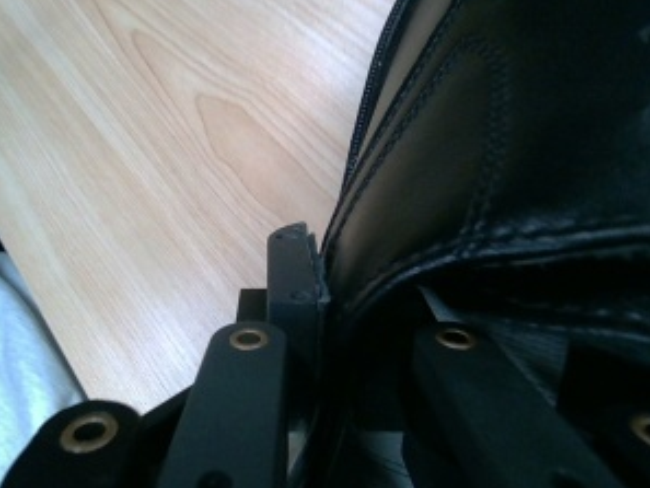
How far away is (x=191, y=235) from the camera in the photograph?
20.0 cm

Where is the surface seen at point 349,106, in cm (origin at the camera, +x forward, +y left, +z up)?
(18.8, -0.9, 5.4)

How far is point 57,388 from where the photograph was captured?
0.208 metres

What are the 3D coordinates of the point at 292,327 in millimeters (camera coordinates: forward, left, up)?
(85, 6, -15)

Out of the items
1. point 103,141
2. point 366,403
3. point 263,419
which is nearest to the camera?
point 263,419

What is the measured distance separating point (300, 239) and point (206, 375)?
54 mm

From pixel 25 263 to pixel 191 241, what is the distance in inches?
3.87

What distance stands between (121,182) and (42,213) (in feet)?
0.166

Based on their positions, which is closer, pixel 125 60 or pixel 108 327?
pixel 108 327

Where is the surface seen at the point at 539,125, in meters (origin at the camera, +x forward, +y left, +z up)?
(0.071, -0.031, 0.017)

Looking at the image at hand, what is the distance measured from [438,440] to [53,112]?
253 mm

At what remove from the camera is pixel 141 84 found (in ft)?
0.732

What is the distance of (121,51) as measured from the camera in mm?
231

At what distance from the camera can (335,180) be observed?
0.184 m

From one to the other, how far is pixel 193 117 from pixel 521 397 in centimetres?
18.6

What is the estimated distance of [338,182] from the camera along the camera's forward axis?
0.184 metres

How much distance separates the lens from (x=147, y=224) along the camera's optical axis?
0.682 ft

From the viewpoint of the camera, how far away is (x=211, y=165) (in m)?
0.203

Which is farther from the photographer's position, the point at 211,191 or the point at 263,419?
the point at 211,191

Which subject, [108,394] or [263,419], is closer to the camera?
[263,419]

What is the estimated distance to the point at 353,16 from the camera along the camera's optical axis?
0.194 metres

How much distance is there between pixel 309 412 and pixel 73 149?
0.204 meters

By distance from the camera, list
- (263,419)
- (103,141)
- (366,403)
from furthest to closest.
(103,141), (366,403), (263,419)
